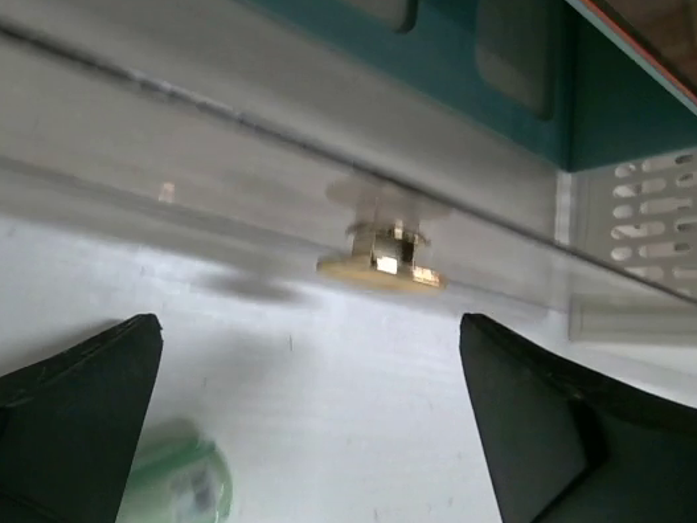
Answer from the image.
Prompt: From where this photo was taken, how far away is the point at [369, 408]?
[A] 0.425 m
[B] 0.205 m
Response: [B]

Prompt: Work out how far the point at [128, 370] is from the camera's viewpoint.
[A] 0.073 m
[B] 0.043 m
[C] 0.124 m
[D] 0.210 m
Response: [C]

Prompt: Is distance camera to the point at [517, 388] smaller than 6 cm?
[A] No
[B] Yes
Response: [A]

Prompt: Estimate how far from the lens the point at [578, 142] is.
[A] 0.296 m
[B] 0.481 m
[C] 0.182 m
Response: [A]

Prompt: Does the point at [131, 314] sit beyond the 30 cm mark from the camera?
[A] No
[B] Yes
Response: [A]

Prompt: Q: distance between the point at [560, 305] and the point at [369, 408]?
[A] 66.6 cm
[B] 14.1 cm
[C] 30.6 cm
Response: [B]

